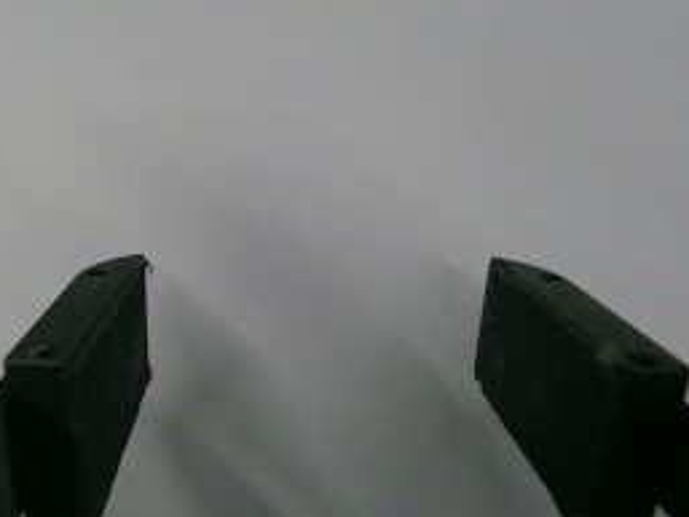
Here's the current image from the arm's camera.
Does pixel x=553, y=12 or pixel x=647, y=215 sit farther from the camera?
A. pixel x=647, y=215
B. pixel x=553, y=12
B

Order pixel x=264, y=312 and pixel x=687, y=25 by distance to the camera: which is closest?
A. pixel x=687, y=25
B. pixel x=264, y=312
B

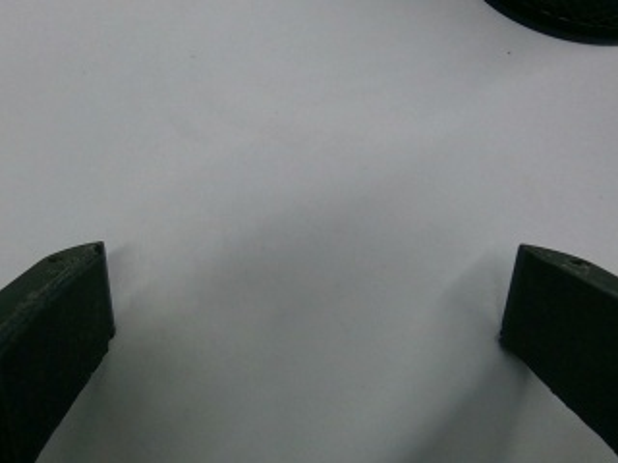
Does pixel x=199, y=126 or pixel x=520, y=398 sit farther from the camera?
A. pixel x=199, y=126
B. pixel x=520, y=398
A

Order pixel x=284, y=118 and pixel x=561, y=413 by distance to the camera: which is closest?
A. pixel x=561, y=413
B. pixel x=284, y=118
A

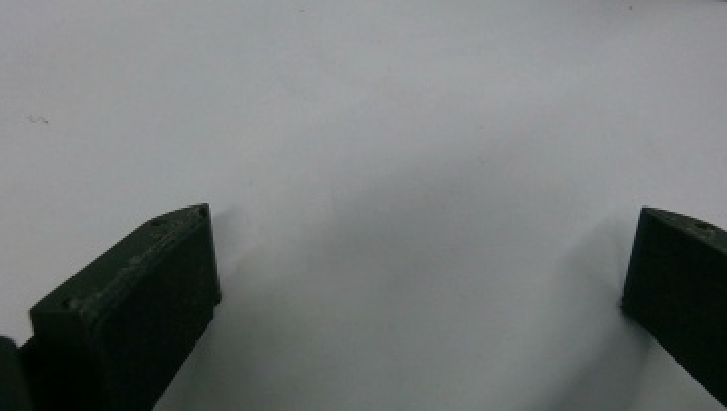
Does pixel x=133, y=198 or pixel x=697, y=311 sit farther from the camera?
A. pixel x=133, y=198
B. pixel x=697, y=311
A

Order pixel x=464, y=67 and pixel x=431, y=329 by distance to the camera: which is closest?
A. pixel x=464, y=67
B. pixel x=431, y=329
B

